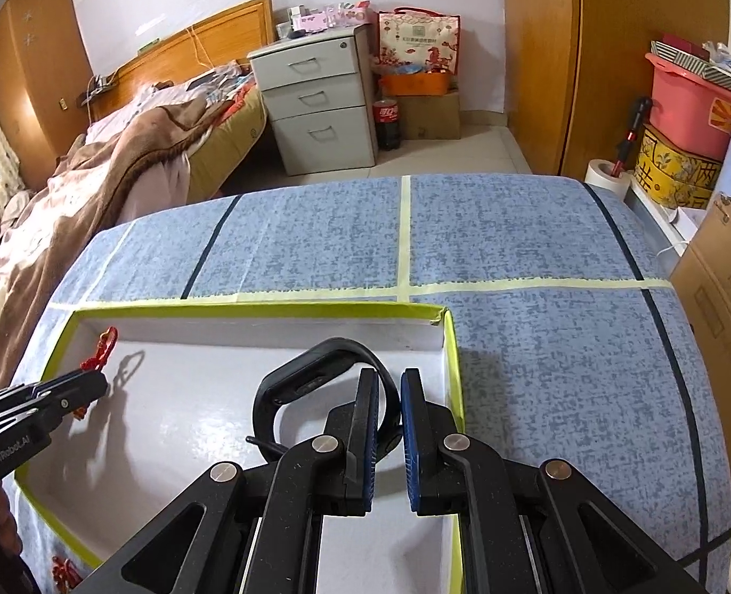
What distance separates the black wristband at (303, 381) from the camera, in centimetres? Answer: About 13.3 centimetres.
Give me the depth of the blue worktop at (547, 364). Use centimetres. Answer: Approximately 13.8 centimetres.
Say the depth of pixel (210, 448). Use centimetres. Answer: About 13.7 centimetres.
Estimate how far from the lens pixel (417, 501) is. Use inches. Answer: Close to 2.4 inches.
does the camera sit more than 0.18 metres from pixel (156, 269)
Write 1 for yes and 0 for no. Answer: 1
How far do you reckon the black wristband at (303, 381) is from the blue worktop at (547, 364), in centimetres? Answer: Roughly 11.3 centimetres.
